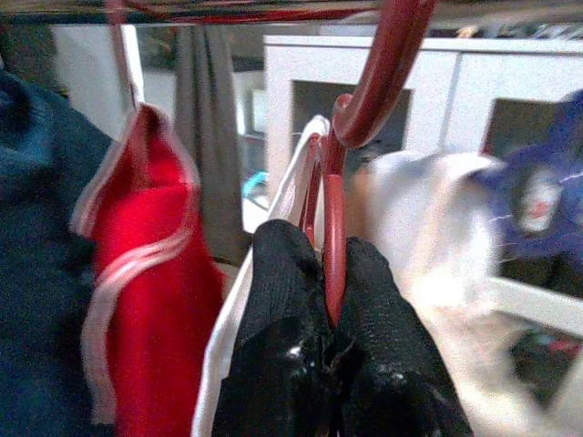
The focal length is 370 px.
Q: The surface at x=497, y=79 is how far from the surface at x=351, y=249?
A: Roughly 554 mm
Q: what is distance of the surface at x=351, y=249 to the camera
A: Roughly 81 mm
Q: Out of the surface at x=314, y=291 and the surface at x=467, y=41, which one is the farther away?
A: The surface at x=467, y=41
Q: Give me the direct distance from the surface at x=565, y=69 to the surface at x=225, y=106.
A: Roughly 852 mm
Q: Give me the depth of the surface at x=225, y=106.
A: Roughly 1105 mm
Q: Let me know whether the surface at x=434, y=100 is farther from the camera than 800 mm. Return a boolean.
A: False
